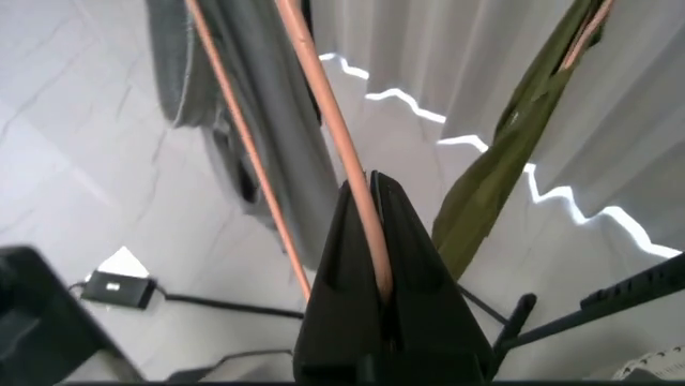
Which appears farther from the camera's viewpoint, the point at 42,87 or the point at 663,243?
the point at 42,87

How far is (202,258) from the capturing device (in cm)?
121.9

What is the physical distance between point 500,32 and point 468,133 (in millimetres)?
439

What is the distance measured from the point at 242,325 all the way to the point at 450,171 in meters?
0.93

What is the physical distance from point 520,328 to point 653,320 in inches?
17.77

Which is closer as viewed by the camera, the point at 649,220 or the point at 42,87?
the point at 649,220

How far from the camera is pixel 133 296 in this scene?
44.91 inches

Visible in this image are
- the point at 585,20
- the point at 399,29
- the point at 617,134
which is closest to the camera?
the point at 585,20

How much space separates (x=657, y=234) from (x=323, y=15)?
150.6cm

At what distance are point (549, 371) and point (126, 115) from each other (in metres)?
1.91

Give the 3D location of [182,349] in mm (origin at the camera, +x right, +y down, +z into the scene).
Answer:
(-486, 483, 1064)

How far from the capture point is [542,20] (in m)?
0.96

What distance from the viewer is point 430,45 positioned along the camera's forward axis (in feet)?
4.15

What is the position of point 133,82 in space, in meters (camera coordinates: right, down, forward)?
(-1.019, -0.540, 1.703)

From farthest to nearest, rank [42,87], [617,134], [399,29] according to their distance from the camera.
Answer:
1. [42,87]
2. [399,29]
3. [617,134]

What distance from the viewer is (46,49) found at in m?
1.85

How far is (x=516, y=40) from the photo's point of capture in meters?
1.05

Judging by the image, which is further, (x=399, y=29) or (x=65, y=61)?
(x=65, y=61)

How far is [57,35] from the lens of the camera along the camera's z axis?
6.290 ft

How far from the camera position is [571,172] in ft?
4.00

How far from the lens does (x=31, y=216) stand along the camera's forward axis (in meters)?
1.31

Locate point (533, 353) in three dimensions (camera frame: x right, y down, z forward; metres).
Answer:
(0.581, 0.486, 1.040)

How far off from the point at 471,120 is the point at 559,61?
100.0 centimetres
